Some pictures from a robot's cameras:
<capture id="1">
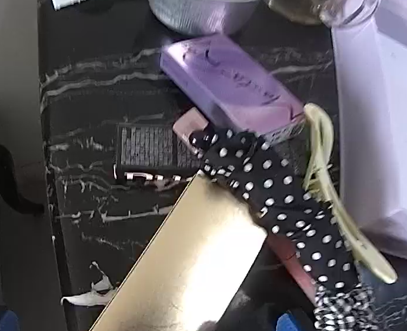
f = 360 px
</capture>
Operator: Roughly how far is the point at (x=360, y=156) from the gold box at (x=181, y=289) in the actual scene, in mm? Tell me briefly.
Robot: About 143 mm.
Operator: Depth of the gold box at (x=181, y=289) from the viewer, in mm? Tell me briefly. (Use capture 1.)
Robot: Depth: 145 mm.
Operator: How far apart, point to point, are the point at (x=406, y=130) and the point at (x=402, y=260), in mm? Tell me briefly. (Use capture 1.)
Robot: Roughly 107 mm in a straight line.
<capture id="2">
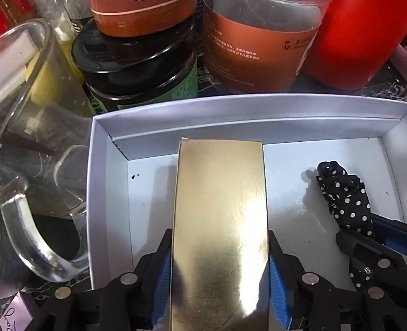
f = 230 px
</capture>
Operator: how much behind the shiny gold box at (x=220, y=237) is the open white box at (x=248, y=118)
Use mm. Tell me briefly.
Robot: Around 27 mm deeper.
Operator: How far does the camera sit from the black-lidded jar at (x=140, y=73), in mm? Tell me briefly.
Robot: Looks like 105 mm.
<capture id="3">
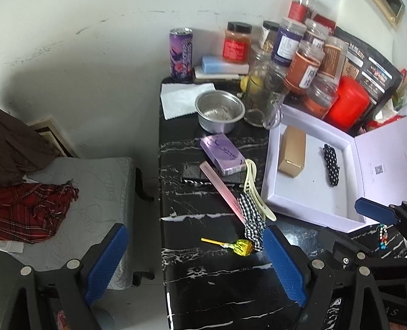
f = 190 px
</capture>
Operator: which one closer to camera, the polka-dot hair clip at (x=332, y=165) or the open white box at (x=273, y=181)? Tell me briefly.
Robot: The open white box, it seems.
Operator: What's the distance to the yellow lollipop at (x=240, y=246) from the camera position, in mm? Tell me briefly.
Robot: Estimated at 248 mm.
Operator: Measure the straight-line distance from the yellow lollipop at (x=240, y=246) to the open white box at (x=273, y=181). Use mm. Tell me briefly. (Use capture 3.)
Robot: About 111 mm apart.
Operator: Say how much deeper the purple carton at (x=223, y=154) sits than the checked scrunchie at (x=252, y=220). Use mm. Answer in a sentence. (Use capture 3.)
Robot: My estimate is 62 mm.
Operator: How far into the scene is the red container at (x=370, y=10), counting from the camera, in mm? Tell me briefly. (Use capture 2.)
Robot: Estimated at 94 mm.
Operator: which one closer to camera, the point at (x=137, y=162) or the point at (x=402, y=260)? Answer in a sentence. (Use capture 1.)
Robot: The point at (x=137, y=162) is closer to the camera.
